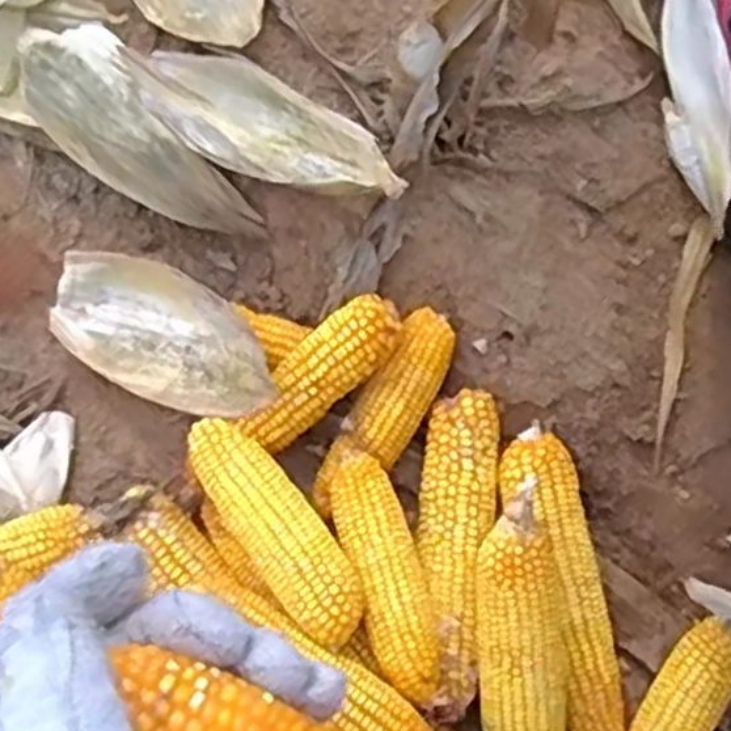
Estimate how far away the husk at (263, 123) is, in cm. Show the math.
Edges: (123, 49), (370, 191)
Real size ≈ 19.1 cm
Size in pixels = √((370 - 123)² + (191 - 49)²) = 285 px
Focal length ≈ 940 px
Depth = focal length · real size / size in pixels = 940 · 19.1 / 285 = 63.0 cm
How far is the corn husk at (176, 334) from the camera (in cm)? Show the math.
Edges: (56, 287), (274, 386)
Real size ≈ 16.6 cm
Size in pixels = √((274 - 56)² + (386 - 287)²) = 239 px
Depth = focal length · real size / size in pixels = 940 · 16.6 / 239 = 65.3 cm
